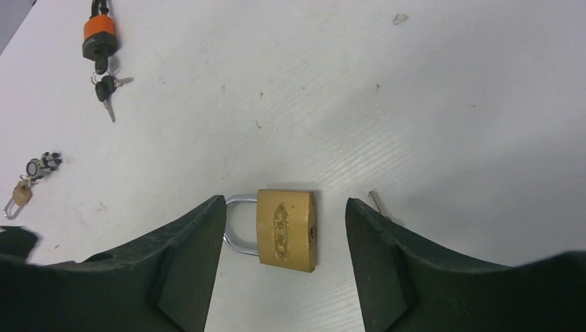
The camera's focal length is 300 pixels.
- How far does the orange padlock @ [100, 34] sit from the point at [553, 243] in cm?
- 47.6 cm
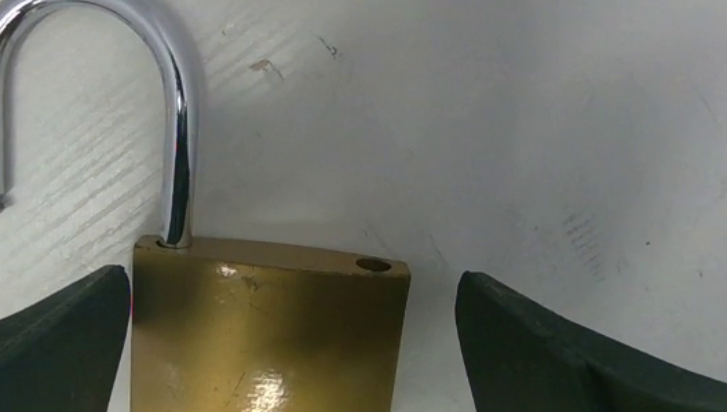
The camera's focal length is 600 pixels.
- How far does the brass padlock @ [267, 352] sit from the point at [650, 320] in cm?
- 10.2 cm
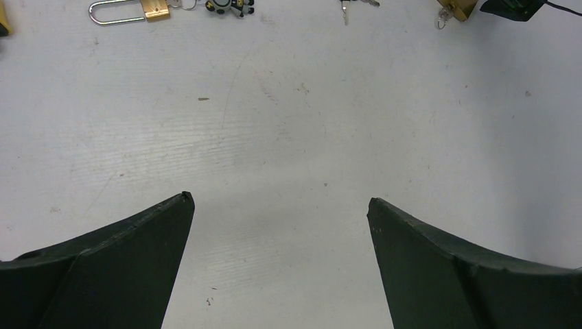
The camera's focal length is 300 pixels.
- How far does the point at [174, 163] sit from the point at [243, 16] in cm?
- 19.8 cm
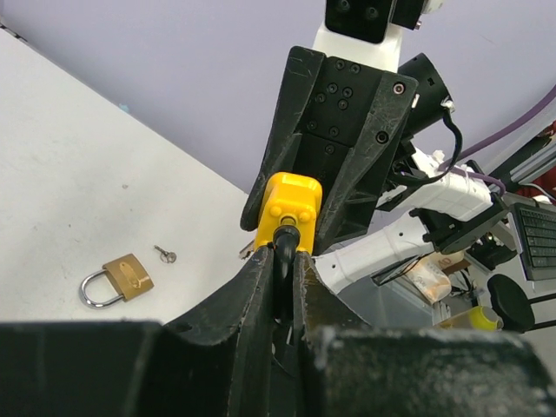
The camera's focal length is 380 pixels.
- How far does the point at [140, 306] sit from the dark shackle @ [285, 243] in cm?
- 52.2 cm
